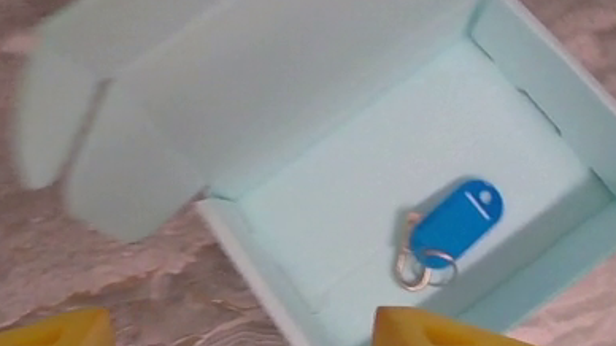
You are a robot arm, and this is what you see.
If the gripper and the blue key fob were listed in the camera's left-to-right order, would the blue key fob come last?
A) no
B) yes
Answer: B
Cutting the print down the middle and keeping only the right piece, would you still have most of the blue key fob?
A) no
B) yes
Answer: B
